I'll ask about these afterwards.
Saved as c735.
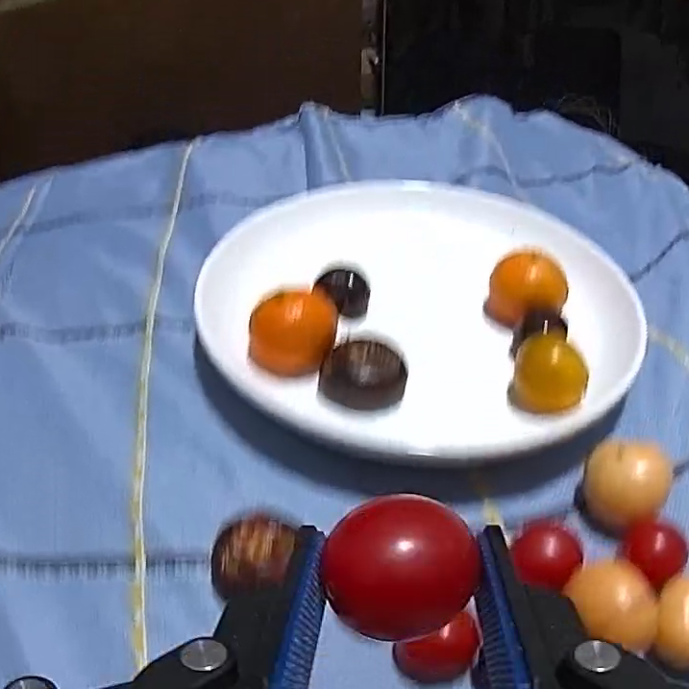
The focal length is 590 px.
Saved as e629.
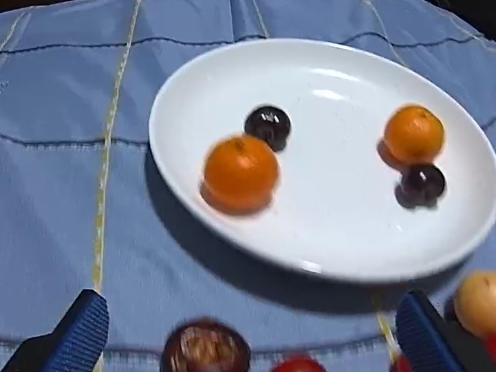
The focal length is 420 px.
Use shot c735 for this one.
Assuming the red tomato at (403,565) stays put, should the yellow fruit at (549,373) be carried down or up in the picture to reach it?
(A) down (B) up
A
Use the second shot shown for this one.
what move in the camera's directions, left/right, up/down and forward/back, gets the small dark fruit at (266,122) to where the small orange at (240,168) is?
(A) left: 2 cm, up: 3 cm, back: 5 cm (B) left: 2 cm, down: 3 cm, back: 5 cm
B
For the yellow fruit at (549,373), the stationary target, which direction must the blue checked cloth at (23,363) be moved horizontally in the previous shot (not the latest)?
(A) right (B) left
A
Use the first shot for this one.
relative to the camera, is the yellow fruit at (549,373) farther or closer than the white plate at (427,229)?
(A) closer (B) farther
A
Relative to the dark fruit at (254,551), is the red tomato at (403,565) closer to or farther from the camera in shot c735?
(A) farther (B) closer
B
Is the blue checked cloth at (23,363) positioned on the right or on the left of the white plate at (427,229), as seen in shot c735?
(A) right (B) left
B
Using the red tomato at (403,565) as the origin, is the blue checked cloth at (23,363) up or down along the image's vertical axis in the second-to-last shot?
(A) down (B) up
B
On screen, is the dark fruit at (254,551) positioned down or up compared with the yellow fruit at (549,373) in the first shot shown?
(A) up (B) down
B
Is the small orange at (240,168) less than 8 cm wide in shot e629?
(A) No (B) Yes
B
